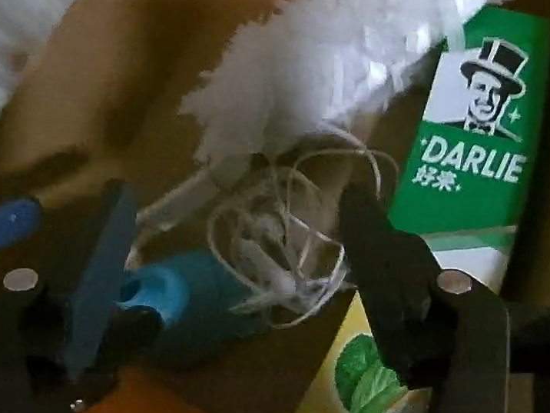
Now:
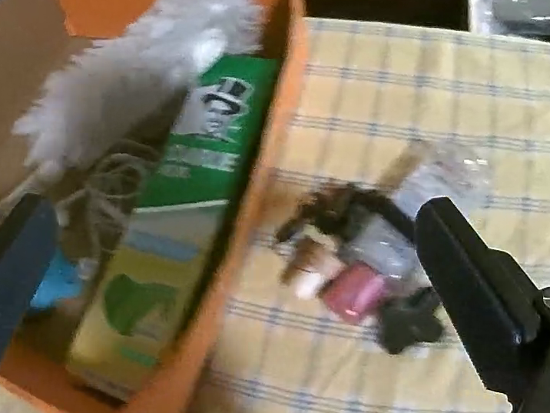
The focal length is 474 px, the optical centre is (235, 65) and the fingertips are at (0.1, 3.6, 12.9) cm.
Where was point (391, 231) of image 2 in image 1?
out of view
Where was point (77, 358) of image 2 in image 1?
out of view
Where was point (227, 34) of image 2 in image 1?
out of view
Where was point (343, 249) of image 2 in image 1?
out of view
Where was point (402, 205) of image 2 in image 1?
out of view
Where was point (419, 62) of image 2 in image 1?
out of view
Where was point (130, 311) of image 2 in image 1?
[372, 386]
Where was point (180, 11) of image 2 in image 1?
out of view
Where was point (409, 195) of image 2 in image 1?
out of view
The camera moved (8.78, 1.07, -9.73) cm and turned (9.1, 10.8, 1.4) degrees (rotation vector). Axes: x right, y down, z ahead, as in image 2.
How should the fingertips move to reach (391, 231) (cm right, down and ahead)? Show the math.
In image 1: out of view, so can't triangulate
Depth by eye ≈ 23.9 cm
Right of the camera ≈ 8.6 cm
Down from the camera ≈ 9.1 cm
Offset = (right, down, depth) - fingertips = (8.6, 9.1, 23.9) - (0.1, 3.6, 12.9) = (8.5, 5.5, 11.0) cm
Between the fingers? no
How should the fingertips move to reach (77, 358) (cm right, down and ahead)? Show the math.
In image 1: out of view, so can't triangulate
Depth by eye ≈ 21.2 cm
Right of the camera ≈ -8.6 cm
Down from the camera ≈ 15.9 cm
Offset = (right, down, depth) - fingertips = (-8.6, 15.9, 21.2) - (0.1, 3.6, 12.9) = (-8.7, 12.3, 8.3) cm
Between the fingers? no
